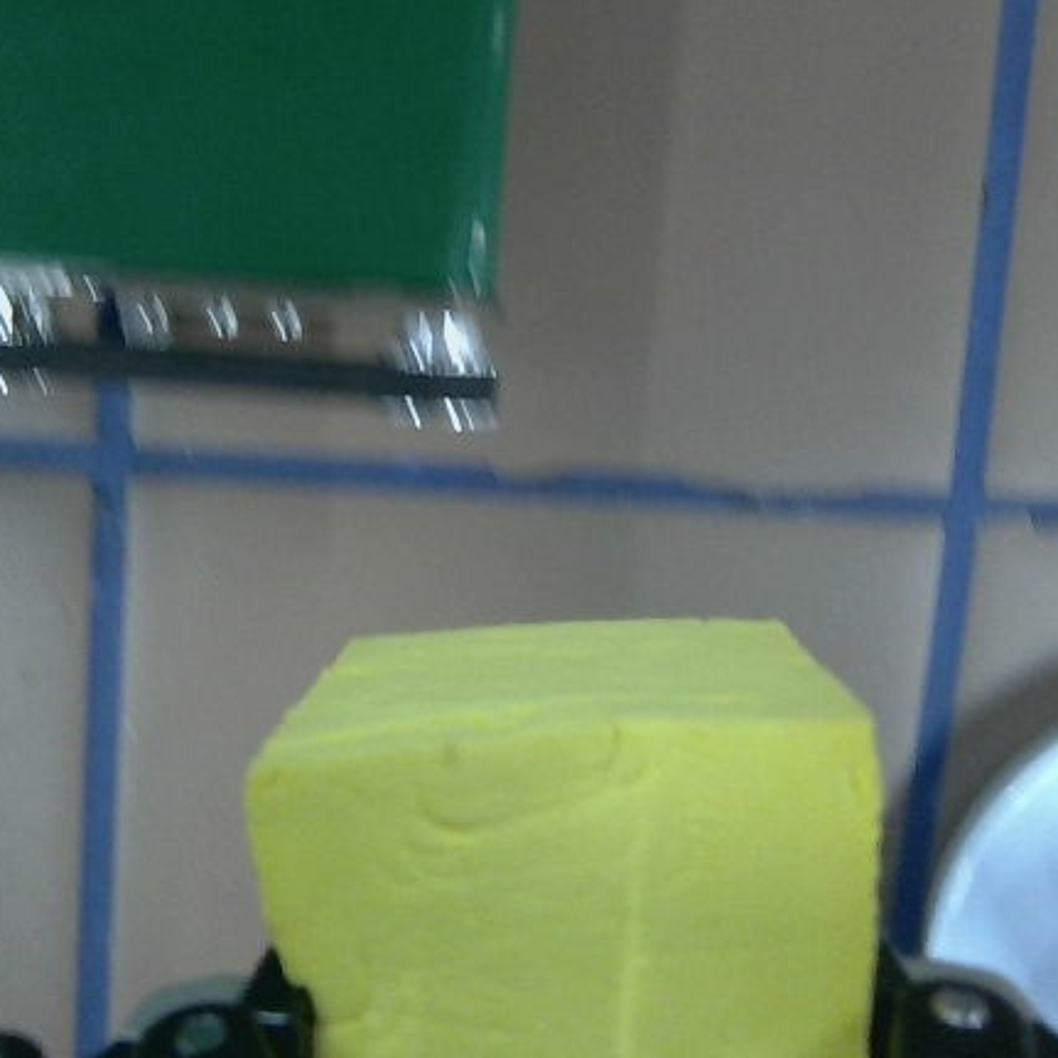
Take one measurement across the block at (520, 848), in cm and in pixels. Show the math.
Physical size ≈ 6.5 cm
Edge pixels: (251, 848), (880, 848)
Size in pixels = 880 - 251 = 629 px
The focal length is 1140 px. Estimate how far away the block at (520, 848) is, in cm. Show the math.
Depth = focal length × physical size / size in pixels = 1140 × 6.5 / 629 = 11.8 cm
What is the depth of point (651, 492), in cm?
32.2
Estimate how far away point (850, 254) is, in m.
0.316
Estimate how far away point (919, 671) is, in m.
0.333
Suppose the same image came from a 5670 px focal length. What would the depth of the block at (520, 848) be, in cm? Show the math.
Depth = focal length × physical size / size in pixels = 5670 × 6.5 / 629 = 58.6 cm
